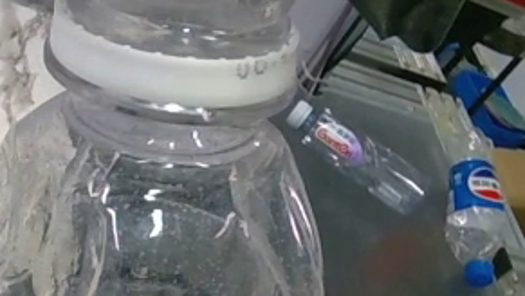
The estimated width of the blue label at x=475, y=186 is 0.06 m.
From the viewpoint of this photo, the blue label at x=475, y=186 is 0.88 m away.
